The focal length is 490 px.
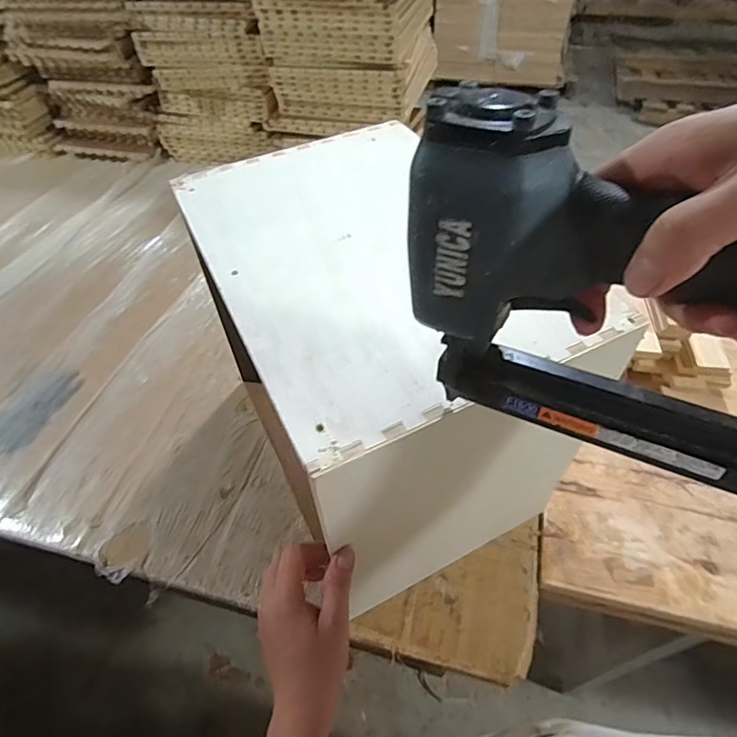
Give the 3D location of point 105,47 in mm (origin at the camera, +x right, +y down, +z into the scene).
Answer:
(-566, -692, 1065)

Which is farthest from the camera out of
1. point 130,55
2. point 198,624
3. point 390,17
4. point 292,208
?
point 198,624

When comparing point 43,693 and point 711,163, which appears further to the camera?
point 43,693

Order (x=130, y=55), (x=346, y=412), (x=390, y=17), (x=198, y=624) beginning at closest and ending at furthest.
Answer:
(x=346, y=412) < (x=390, y=17) < (x=130, y=55) < (x=198, y=624)

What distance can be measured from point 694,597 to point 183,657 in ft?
3.879

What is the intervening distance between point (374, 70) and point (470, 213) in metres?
0.898

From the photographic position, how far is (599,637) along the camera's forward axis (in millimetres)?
1176

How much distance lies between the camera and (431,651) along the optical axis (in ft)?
1.758

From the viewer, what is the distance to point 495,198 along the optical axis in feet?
0.659

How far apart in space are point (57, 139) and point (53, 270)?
0.507 meters

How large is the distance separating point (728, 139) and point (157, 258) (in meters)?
1.046

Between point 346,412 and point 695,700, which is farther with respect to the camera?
point 695,700

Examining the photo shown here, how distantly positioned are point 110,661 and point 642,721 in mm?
1267

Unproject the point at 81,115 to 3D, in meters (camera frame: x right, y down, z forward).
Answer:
(-0.712, -0.628, 1.227)

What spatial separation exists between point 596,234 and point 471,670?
49.7cm

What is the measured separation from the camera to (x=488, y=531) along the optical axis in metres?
0.618

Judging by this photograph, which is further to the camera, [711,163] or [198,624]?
[198,624]

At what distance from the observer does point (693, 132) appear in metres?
0.181

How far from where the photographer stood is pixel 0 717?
3.678 ft

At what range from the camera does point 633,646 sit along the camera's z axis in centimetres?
115.6

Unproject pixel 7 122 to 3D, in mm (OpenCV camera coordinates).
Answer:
(-904, -617, 1237)

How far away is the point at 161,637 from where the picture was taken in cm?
127.0

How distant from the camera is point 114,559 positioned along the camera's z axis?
2.006ft
